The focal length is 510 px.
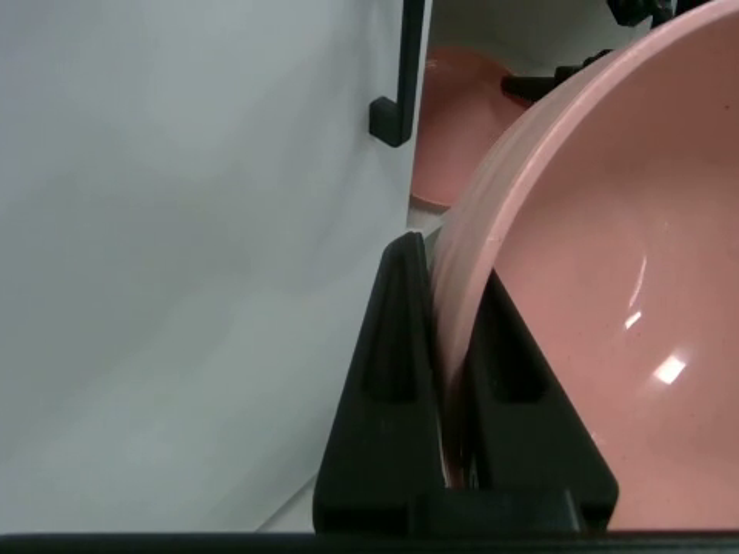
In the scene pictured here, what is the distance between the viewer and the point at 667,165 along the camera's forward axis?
0.14m

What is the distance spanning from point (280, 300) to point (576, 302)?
0.19 m

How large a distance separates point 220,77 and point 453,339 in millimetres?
149

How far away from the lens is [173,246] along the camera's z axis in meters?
0.22

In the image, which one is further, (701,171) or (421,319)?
(701,171)

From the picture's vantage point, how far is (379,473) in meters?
0.07

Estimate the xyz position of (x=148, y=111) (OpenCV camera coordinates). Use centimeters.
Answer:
(-7.5, -5.6, 17.6)

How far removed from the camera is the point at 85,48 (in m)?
0.15

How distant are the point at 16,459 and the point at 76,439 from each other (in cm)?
2.5

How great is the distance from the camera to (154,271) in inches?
8.68

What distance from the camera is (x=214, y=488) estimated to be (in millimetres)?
392

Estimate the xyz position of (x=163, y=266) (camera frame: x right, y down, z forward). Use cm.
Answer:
(-8.8, -0.4, 22.2)

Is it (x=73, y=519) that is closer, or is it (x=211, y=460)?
(x=73, y=519)

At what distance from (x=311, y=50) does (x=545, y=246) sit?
0.435ft

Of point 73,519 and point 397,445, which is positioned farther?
point 73,519

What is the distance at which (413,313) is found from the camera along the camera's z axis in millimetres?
95

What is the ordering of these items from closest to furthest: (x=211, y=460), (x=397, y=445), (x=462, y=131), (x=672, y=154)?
(x=397, y=445) < (x=672, y=154) < (x=211, y=460) < (x=462, y=131)

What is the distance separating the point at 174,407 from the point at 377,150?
0.613ft

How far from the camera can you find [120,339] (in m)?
0.23

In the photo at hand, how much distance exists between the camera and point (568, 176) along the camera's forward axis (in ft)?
0.46

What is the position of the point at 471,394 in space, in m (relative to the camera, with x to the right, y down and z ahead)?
(0.017, 0.019, 0.082)

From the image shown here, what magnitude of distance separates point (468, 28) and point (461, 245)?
0.68 m

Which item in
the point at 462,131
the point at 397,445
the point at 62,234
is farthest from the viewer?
the point at 462,131
